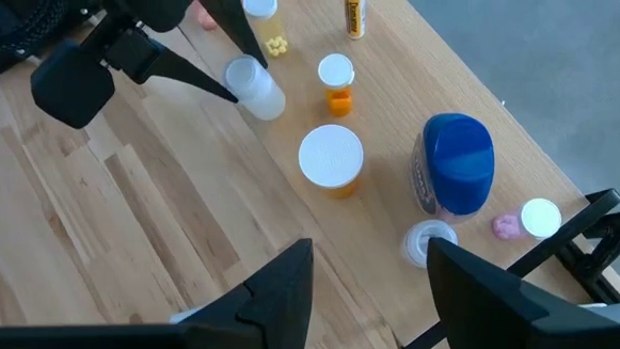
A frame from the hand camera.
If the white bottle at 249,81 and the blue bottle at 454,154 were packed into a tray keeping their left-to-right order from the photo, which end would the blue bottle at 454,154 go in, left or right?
right
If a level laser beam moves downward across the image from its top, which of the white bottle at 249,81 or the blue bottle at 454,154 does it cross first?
the white bottle
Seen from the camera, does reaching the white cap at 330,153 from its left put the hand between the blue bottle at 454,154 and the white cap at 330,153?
no
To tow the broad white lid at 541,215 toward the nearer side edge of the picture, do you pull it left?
no
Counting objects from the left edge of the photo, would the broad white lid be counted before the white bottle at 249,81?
no
